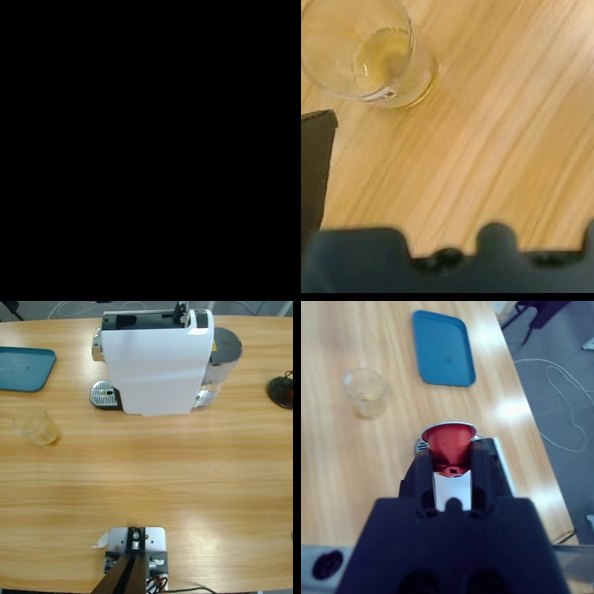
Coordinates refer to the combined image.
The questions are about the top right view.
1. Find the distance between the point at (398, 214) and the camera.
32.5 centimeters
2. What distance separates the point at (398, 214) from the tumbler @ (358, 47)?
13.1 centimeters
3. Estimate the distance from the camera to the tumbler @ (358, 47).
30.9 centimeters
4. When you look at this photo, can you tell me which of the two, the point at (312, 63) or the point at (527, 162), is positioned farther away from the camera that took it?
The point at (527, 162)
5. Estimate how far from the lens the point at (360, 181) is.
33.2 centimeters
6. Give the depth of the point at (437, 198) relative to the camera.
32.0 centimeters
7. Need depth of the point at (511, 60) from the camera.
31.1 centimeters
